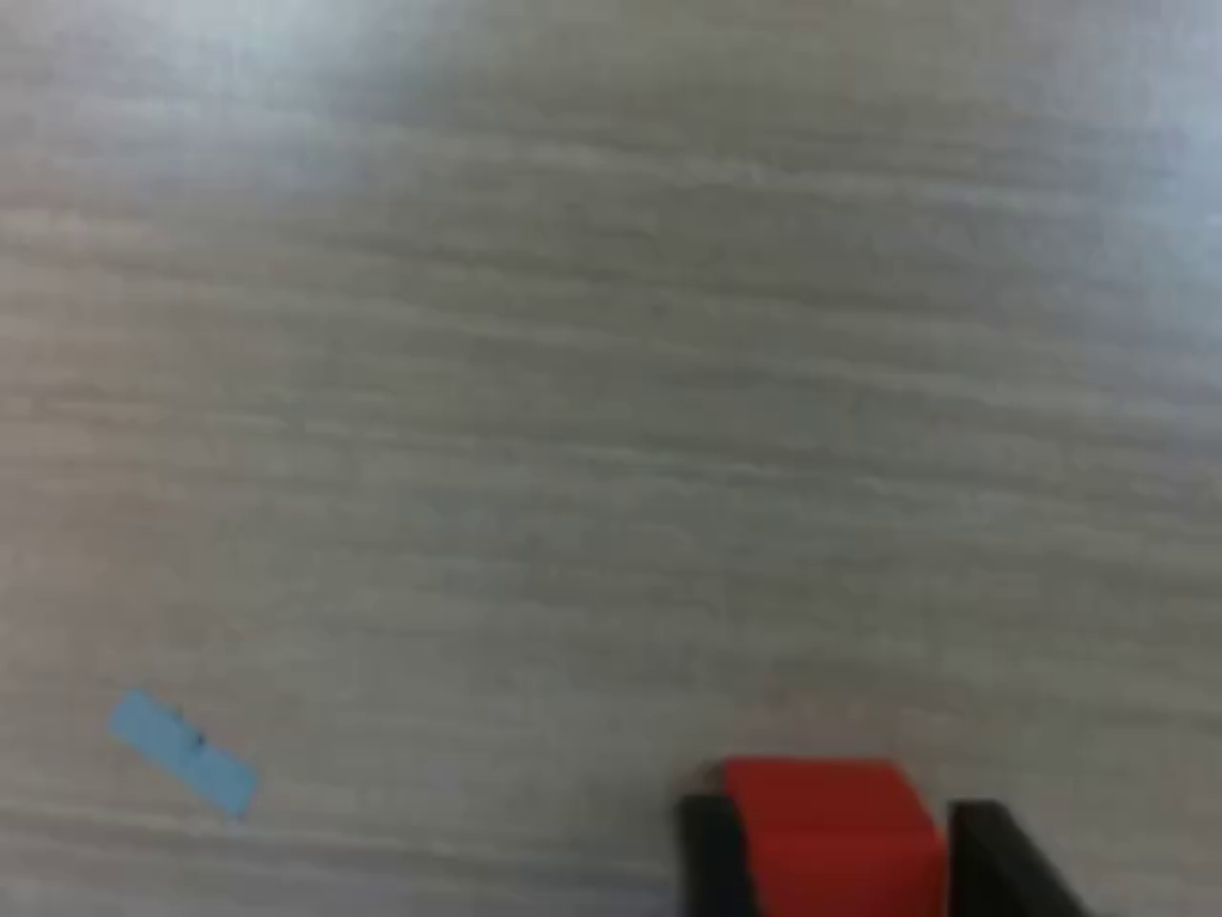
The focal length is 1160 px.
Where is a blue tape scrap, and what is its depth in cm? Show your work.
Location: (182, 751)
Opposite edges: (118, 703), (250, 800)
Apparent size = √((250 - 118)² + (800 - 703)²) = 164 px
Actual size ≈ 2.4 cm
Distance = focal length · actual size / apparent size = 1160 · 2.4 / 164 = 17.0 cm
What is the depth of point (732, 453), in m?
0.165
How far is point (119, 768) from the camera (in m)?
0.172
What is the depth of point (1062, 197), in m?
0.160
